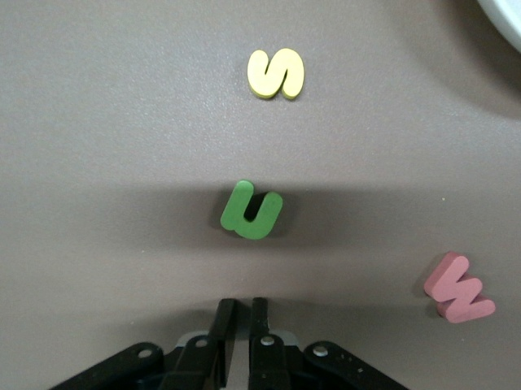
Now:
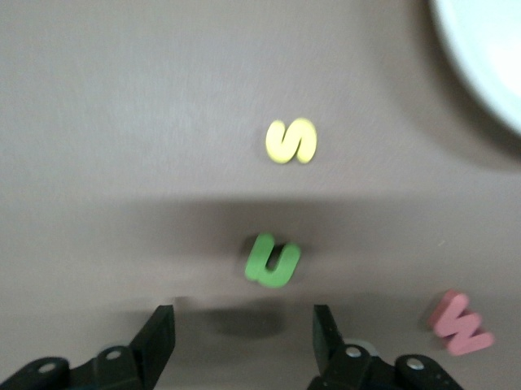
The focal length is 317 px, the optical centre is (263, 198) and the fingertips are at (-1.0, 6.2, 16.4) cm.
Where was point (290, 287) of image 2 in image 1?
[272, 242]
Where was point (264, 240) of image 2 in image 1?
[243, 187]
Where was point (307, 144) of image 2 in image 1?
[293, 77]
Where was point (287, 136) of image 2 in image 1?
[271, 67]
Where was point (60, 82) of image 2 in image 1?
out of view
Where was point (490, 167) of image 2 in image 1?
[503, 115]
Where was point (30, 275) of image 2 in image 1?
out of view
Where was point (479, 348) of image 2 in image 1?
[479, 317]
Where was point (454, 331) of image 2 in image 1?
[453, 297]
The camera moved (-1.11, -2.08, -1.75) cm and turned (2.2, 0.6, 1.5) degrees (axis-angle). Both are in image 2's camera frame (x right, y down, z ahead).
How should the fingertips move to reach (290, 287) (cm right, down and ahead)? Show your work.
In image 1: (272, 242)
Lens distortion: small
Corrected for the turn = (272, 242) rotated by (-2.2, -0.6, -1.5) degrees = (270, 254)
Parallax in y = 254 − 287 = -33 px
Pixels from centre = 254 − 198 = 56 px
Depth = (focal length × move down − pixels from centre × move ahead) / parallax = (317 × (-2.08) − 56 × (-1.75)) / (-33) = (-659.36 − (-98)) / (-33) = -561.36 / (-33) = 17.0 cm
Right of the camera = (x − centre x) × depth / focal length = (290 − 263) × 17.0 / 317 = 1.4 cm
Down from the camera = (y − centre y) × depth / focal length = (287 − 198) × 17.0 / 317 = 4.8 cm
Offset = (right, down, depth) − fingertips = (1.4, 4.8, 17.0) − (-1.0, 6.2, 16.4) = (2.4, -1.4, 0.6) cm
Between the fingers? maybe
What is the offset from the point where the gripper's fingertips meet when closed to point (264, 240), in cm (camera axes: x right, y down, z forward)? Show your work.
In image 1: (243, 187)
Lens distortion: small
Corrected for the turn = (243, 187) rotated by (-2.2, -0.6, -1.5) degrees = (240, 200)
Parallax in y = 200 − 240 = -40 px
Pixels from centre = 200 − 198 = 2 px
Depth = (focal length × move down − pixels from centre × move ahead) / parallax = (317 × (-2.08) − 2 × (-1.75)) / (-40) = (-659.36 − (-3.5)) / (-40) = -655.86 / (-40) = 16.4 cm
Right of the camera = (x − centre x) × depth / focal length = (264 − 263) × 16.4 / 317 = 0.1 cm
Down from the camera = (y − centre y) × depth / focal length = (240 − 198) × 16.4 / 317 = 2.2 cm
Offset = (right, down, depth) − fingertips = (0.1, 2.2, 16.4) − (-1.0, 6.2, 16.4) = (1.1, -4.0, 0.0) cm
Between the fingers? no
